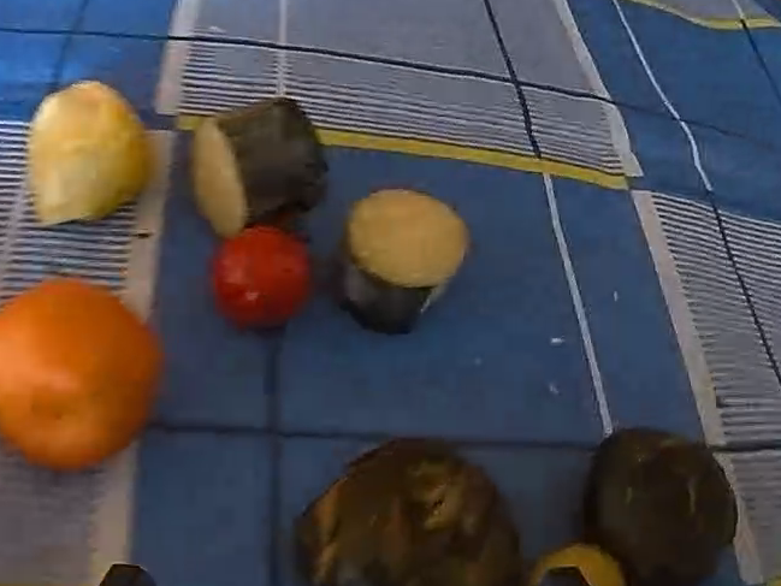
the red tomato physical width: 2.5 centimetres
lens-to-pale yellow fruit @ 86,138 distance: 18.8 centimetres
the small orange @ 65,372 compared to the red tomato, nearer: the small orange
